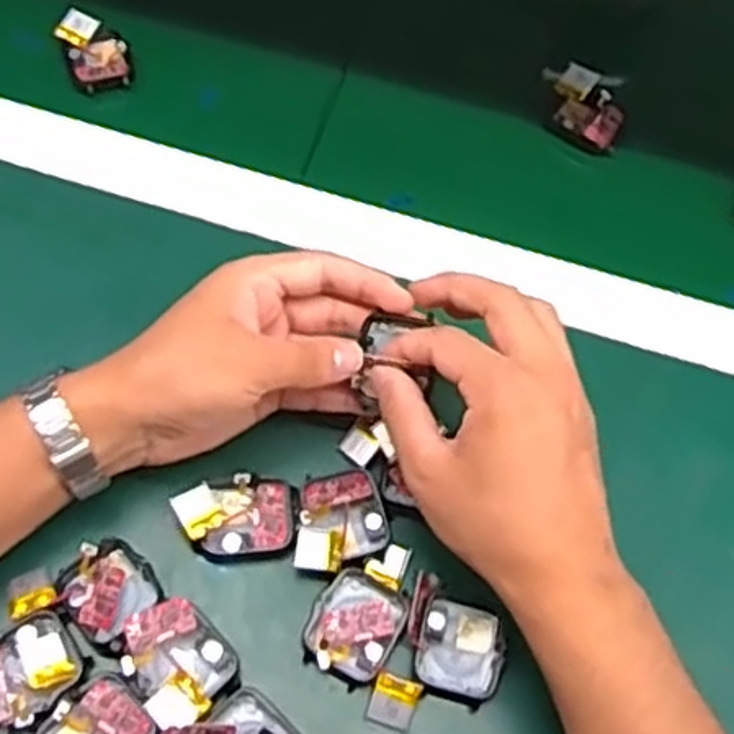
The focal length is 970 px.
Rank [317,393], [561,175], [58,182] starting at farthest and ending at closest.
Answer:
[561,175] → [58,182] → [317,393]

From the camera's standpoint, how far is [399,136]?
58.9 cm

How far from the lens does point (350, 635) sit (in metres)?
0.422

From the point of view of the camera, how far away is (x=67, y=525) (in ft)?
1.431

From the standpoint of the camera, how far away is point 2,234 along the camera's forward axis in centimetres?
52.1

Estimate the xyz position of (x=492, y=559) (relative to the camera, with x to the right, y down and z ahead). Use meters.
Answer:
(0.049, 0.076, 0.386)

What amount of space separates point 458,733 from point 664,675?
0.100 m

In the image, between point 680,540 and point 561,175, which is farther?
point 561,175

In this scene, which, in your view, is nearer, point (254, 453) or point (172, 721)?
point (172, 721)

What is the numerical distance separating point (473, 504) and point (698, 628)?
148mm

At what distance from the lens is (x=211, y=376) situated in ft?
1.319

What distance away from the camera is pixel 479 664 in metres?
0.431

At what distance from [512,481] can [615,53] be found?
3.005 feet

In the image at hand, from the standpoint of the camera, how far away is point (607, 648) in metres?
0.366

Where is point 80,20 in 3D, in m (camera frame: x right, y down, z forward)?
(-0.171, -0.208, 0.570)

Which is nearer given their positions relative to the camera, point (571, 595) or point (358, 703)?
point (571, 595)

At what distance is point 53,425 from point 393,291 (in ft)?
0.518

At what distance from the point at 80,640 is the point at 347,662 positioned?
0.376 feet

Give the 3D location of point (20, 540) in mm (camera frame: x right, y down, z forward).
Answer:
(-150, 75, 416)

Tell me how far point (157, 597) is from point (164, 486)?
0.177 feet

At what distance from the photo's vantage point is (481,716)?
1.405ft

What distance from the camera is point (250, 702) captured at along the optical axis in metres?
0.412

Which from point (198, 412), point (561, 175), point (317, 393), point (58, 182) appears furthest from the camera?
point (561, 175)
